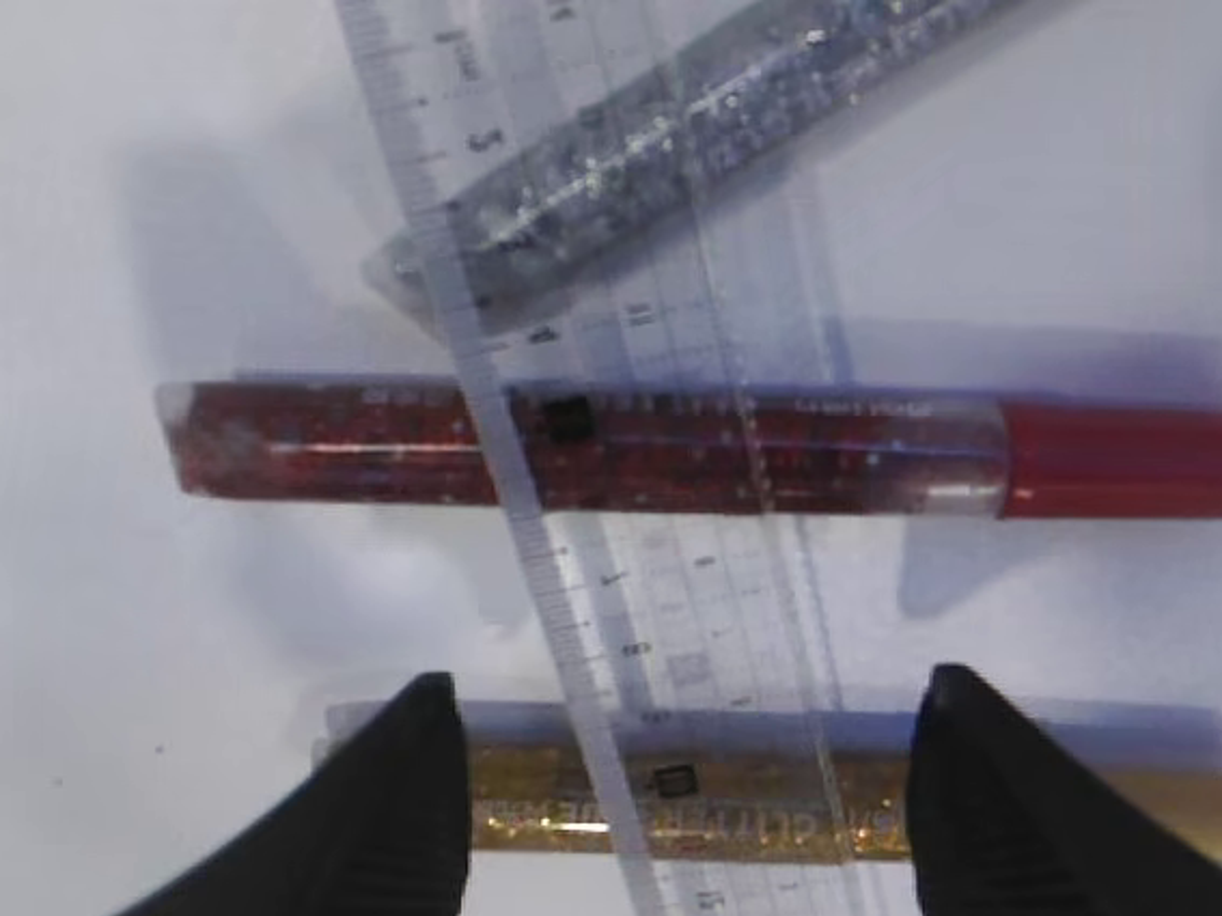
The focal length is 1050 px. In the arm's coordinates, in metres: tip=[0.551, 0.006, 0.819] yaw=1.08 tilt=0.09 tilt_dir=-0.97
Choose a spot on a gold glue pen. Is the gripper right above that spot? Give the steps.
Gold glue pen: pixel (861, 811)
Going straight down, the gripper lands at: (686, 605)
Gap right in the image ≈ 0.024 m
Gap up in the image ≈ -0.028 m
Image right, in the arm's axes = (cos(yaw), sin(yaw)) = (cos(1.08), sin(1.08)) = (0.471, 0.882)
Image up, in the arm's axes = (-sin(yaw), cos(yaw)) = (-0.882, 0.471)
Move = gap right · image right + gap up · image up = 0.024 · (0.471, 0.882) + (-0.028) · (-0.882, 0.471) = (0.036, 0.008) m
New position = tip + move = (0.551, 0.006) + (0.036, 0.008) = (0.587, 0.014) m
Distance to move = √(0.036² + 0.008²) = 0.037 m
Lined up (within 0.02 m)? 0.037 ≥ 0.02, so no
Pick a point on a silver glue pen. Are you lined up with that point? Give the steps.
Silver glue pen: pixel (710, 121)
Going straight down, the gripper lands at: (686, 605)
Gap right in the image ≈ 0.002 m
Gap up in the image ≈ 0.060 m
Image right, in the arm's axes = (cos(yaw), sin(yaw)) = (cos(1.08), sin(1.08)) = (0.471, 0.882)
Image up, in the arm's axes = (-sin(yaw), cos(yaw)) = (-0.882, 0.471)
Move = gap right · image right + gap up · image up = 0.002 · (0.471, 0.882) + 0.060 · (-0.882, 0.471) = (-0.052, 0.030) m
New position = tip + move = (0.551, 0.006) + (-0.052, 0.030) = (0.499, 0.036) m
Distance to move = √((-0.052)² + 0.030²) = 0.060 m
Lined up (within 0.02 m)? 0.060 ≥ 0.02, so no
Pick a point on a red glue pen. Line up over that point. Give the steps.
Red glue pen: pixel (710, 449)
Going straight down, the gripper lands at: (686, 605)
Gap right in the image ≈ 0.003 m
Gap up in the image ≈ 0.024 m
Image right, in the arm's axes = (cos(yaw), sin(yaw)) = (cos(1.08), sin(1.08)) = (0.471, 0.882)
Image up, in the arm's axes = (-sin(yaw), cos(yaw)) = (-0.882, 0.471)
Move = gap right · image right + gap up · image up = 0.003 · (0.471, 0.882) + 0.024 · (-0.882, 0.471) = (-0.020, 0.014) m
New position = tip + move = (0.551, 0.006) + (-0.020, 0.014) = (0.531, 0.020) m
Distance to move = √((-0.020)² + 0.014²) = 0.024 m
Lined up before the move (within 0.02 m)? 0.024 ≥ 0.02, so no
